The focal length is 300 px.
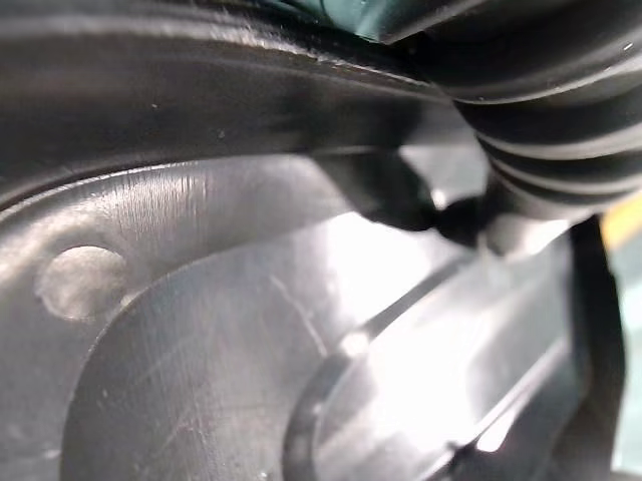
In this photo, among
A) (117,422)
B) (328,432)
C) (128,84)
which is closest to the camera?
(128,84)

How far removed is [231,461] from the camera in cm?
9.0

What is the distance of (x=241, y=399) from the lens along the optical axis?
0.298ft

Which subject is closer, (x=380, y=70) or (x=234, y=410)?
(x=380, y=70)

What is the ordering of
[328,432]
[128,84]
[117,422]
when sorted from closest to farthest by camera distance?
[128,84], [117,422], [328,432]

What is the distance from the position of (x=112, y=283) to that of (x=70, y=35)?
51mm

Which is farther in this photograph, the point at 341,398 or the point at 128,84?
the point at 341,398

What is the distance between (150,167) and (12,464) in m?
0.07

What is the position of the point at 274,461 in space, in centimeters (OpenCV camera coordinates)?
(-1.8, 6.7, 9.7)

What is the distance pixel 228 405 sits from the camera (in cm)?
8.9

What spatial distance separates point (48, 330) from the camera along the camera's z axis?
67 mm

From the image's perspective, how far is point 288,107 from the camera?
70mm

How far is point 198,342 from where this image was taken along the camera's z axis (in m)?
0.08

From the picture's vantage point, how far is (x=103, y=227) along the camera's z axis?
7.0 cm

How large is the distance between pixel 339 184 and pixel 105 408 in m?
0.08

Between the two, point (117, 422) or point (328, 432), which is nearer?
point (117, 422)

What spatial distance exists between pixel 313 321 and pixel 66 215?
0.07m

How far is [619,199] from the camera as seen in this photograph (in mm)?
67

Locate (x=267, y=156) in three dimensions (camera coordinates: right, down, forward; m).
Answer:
(-0.017, -0.025, 0.082)

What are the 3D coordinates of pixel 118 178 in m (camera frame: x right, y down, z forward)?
(-0.048, -0.016, 0.070)

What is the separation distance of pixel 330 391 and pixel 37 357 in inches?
3.11

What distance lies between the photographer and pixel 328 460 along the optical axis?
0.357 ft
